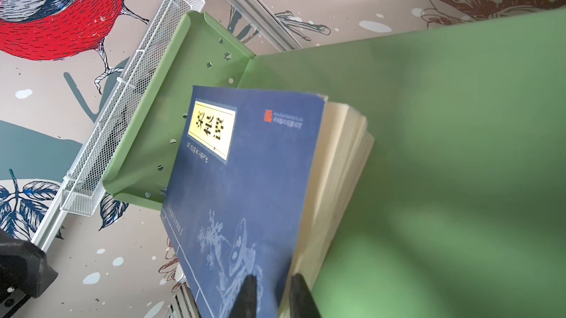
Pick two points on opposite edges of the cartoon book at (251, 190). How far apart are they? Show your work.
True size ≈ 13.5 cm
Edges: (200, 314), (293, 92)
Apparent size = √((293 − 200)² + (314 − 92)²) = 241 px
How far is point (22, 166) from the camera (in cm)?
46.6
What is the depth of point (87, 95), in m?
0.49
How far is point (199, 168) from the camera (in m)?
0.20
